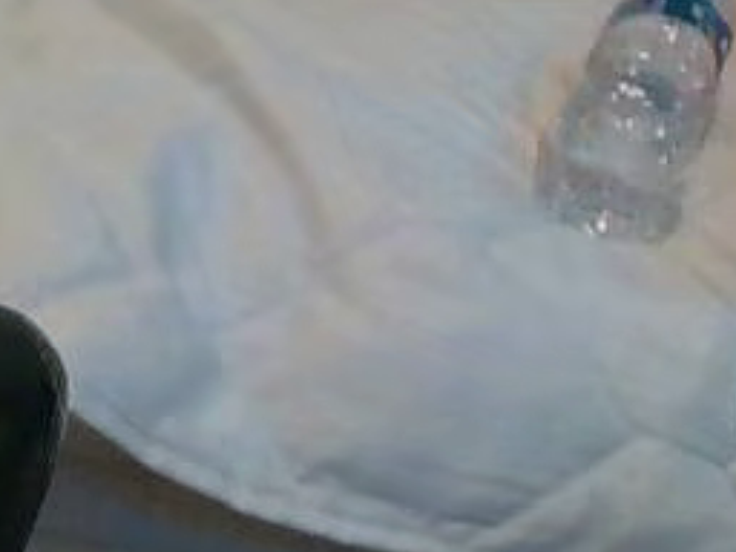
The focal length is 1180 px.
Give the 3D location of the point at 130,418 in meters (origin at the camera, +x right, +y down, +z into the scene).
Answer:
(-0.074, 0.045, 0.363)

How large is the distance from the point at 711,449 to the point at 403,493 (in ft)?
0.367

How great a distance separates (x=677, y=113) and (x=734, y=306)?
122 mm

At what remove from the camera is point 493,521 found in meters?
0.394

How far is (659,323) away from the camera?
0.441 metres

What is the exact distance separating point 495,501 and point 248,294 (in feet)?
0.359

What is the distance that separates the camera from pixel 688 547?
1.324 feet

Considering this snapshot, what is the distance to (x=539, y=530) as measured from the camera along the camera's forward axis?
0.396 metres

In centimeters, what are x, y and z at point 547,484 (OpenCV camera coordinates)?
(6.0, 7.1, 40.0)

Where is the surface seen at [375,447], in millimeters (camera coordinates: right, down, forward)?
(2, 57, 390)

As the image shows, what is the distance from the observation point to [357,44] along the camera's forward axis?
56.3 cm

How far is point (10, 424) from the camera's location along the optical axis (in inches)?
3.47

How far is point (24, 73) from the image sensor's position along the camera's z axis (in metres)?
0.462

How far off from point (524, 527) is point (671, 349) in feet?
0.296

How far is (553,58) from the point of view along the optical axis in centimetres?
59.5

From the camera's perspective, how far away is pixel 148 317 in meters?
0.384

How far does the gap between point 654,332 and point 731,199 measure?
0.344ft

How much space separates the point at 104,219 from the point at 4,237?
3.5 cm
